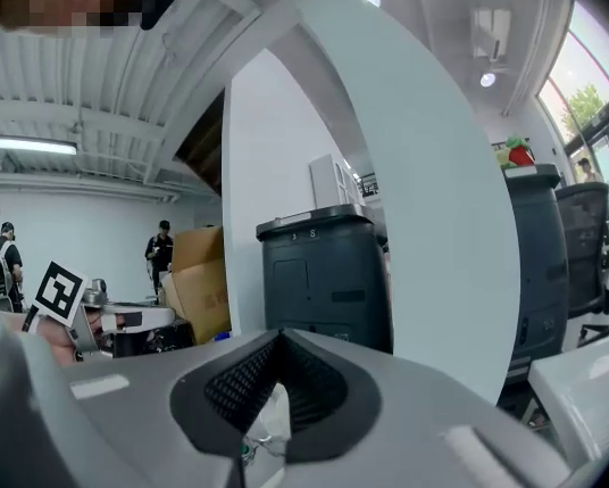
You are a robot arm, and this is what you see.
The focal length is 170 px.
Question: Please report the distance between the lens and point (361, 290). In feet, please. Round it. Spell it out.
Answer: Two feet.

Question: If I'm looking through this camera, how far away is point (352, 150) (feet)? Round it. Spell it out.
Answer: Nineteen feet.

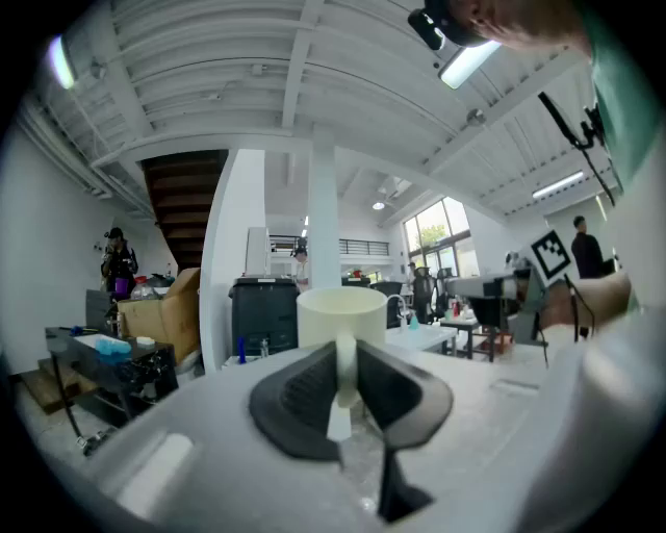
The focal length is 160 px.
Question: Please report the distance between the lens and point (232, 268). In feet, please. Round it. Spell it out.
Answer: Five feet.

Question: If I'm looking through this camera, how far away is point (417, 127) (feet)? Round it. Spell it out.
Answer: Four feet.

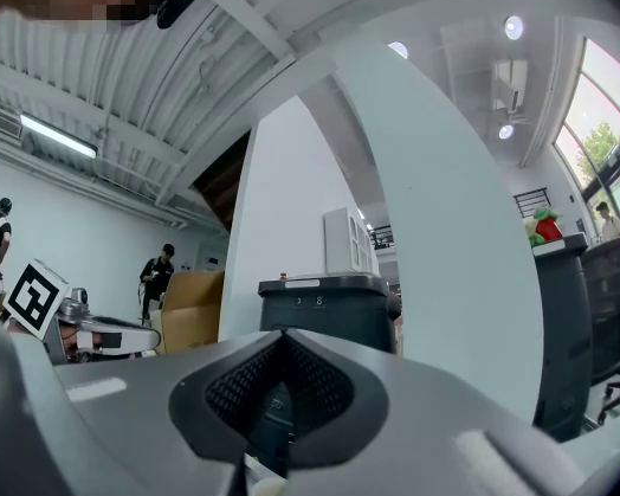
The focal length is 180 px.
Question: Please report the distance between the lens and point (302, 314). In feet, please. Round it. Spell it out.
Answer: Two feet.

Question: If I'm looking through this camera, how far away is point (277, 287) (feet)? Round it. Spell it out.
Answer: Two feet.

